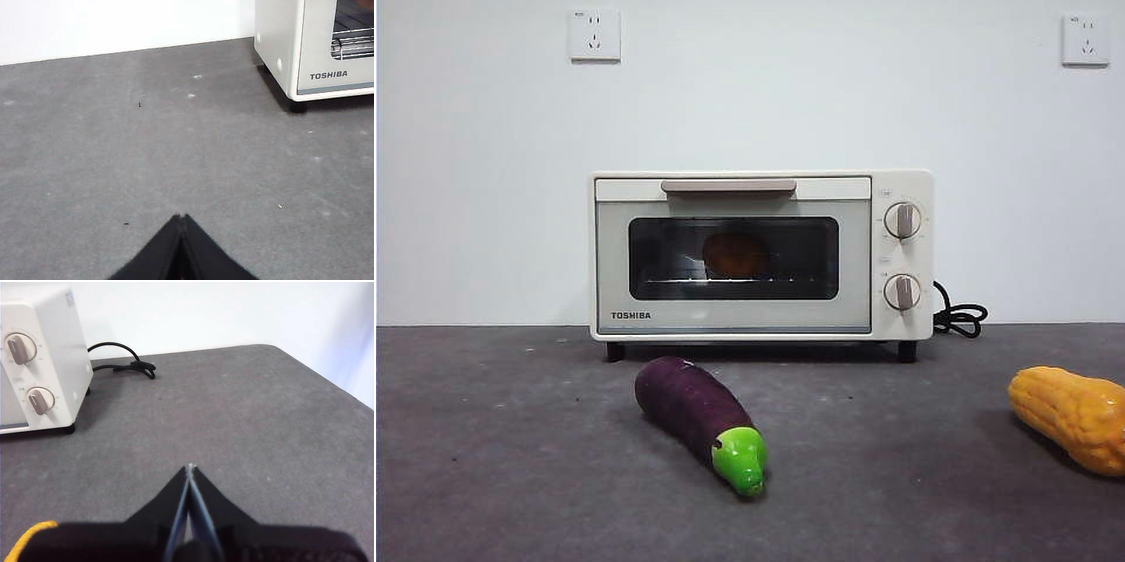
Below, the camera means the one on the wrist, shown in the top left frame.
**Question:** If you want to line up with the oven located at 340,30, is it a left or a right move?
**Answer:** right

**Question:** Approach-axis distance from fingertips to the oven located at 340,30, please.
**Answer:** 11.1 in

